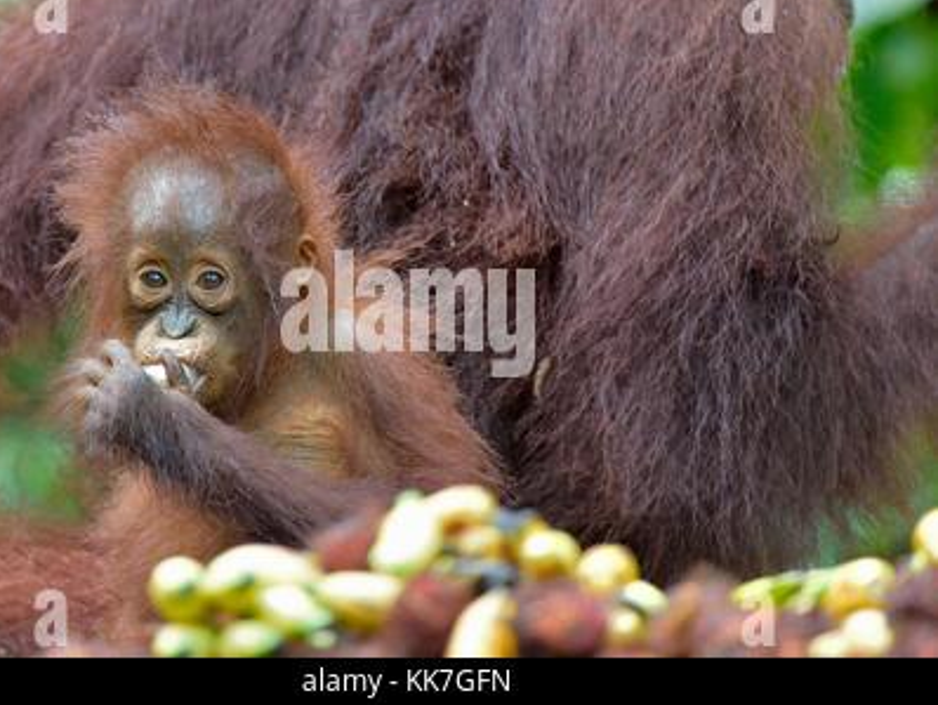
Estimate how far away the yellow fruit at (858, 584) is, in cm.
192.8
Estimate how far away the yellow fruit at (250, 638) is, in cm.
184.4
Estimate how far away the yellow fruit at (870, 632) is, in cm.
184.5
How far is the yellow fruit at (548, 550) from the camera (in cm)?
184.8
